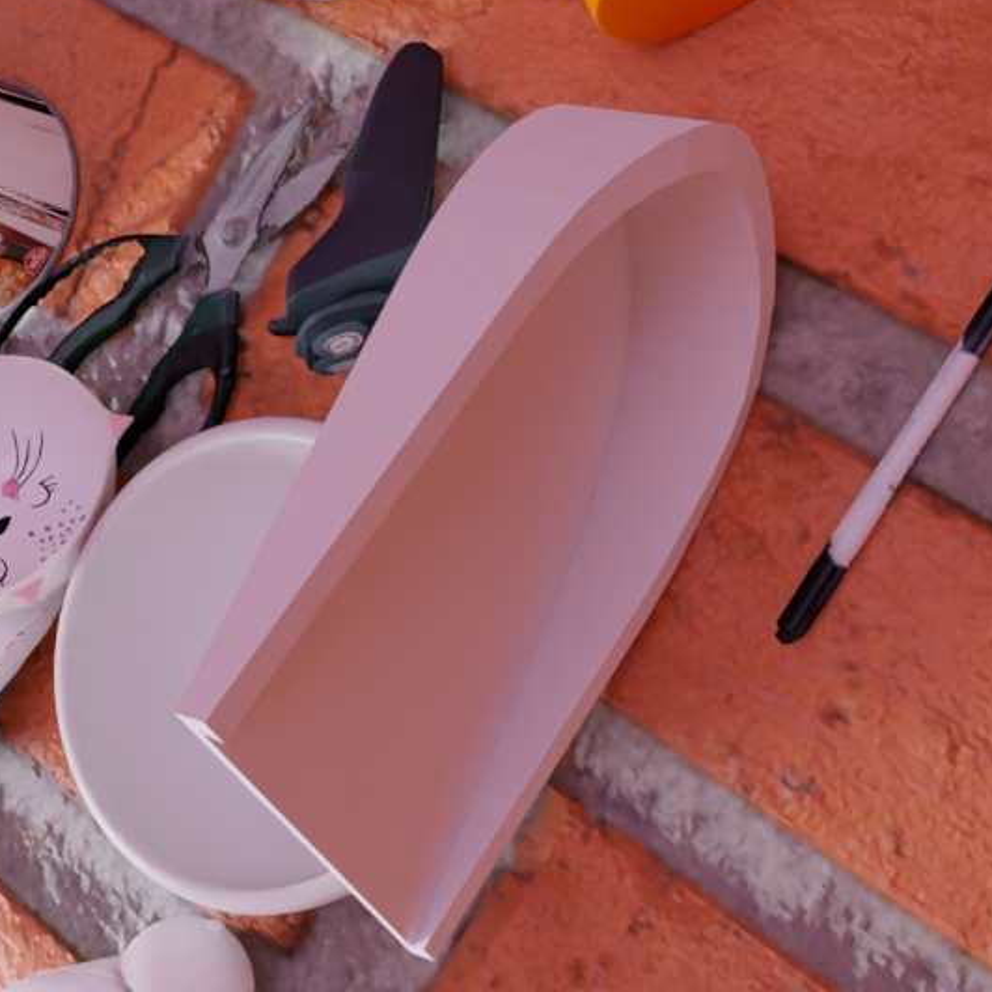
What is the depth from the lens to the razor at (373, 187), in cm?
67.0
